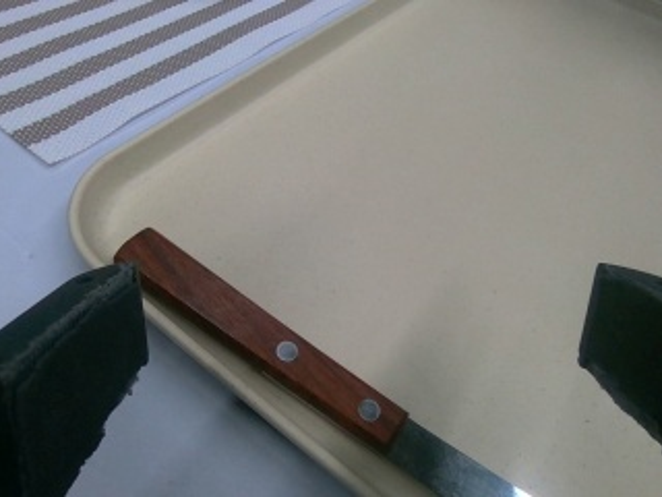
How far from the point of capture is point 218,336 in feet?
0.427

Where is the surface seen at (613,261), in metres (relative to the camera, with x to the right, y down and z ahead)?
(0.114, 0.005, 0.182)

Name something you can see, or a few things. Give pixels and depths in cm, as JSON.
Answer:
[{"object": "knife", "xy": [272, 344], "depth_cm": 12.7}]

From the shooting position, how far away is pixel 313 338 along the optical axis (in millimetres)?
142

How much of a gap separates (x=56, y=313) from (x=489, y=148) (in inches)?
7.62

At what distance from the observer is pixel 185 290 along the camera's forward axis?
133 millimetres

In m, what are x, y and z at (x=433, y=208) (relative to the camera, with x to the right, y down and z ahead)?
(0.041, -0.016, 0.183)

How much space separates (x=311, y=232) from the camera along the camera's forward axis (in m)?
0.166

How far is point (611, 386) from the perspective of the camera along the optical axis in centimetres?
8.3

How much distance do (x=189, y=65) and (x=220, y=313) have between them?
0.461 feet

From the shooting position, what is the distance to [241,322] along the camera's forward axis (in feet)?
0.427

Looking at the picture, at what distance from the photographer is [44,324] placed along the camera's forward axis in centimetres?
6.2

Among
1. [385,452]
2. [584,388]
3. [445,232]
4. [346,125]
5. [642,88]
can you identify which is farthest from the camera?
[642,88]

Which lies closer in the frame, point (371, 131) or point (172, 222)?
point (172, 222)

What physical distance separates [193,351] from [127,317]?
46 millimetres

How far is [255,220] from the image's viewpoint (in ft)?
0.540

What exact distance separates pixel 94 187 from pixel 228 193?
0.046 meters

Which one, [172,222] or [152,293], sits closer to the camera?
[152,293]
